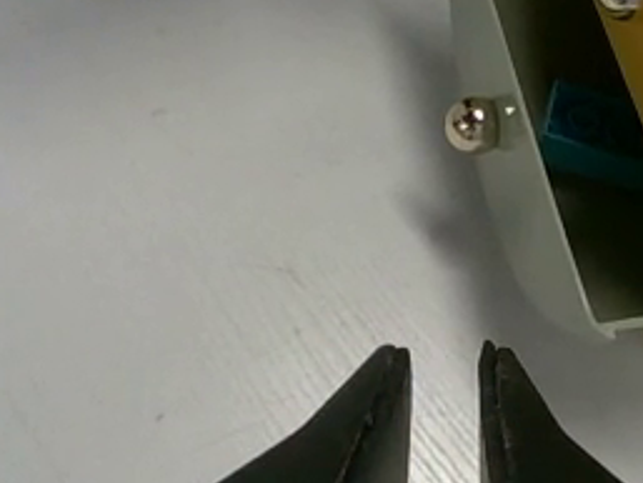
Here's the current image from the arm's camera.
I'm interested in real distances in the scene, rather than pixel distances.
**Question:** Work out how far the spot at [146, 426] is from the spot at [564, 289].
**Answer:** ~168 millimetres

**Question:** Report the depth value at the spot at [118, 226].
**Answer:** ~429 millimetres

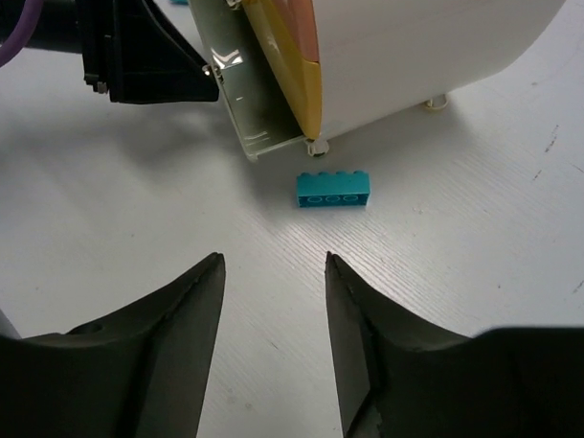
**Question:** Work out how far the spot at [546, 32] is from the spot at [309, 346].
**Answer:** ~404 millimetres

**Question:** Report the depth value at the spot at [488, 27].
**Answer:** ~221 millimetres

